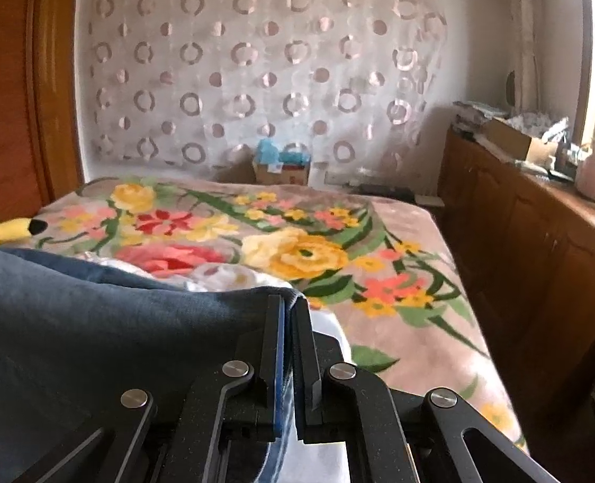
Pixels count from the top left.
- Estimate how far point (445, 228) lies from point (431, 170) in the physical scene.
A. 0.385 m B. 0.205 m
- A.
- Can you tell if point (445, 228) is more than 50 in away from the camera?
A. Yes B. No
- A.
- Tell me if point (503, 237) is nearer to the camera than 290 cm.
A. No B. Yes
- B.
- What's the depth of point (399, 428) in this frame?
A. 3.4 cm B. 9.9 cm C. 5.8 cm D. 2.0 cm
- C.
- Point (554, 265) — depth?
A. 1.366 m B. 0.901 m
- B.
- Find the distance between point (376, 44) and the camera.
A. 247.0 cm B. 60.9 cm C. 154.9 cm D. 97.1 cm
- C.
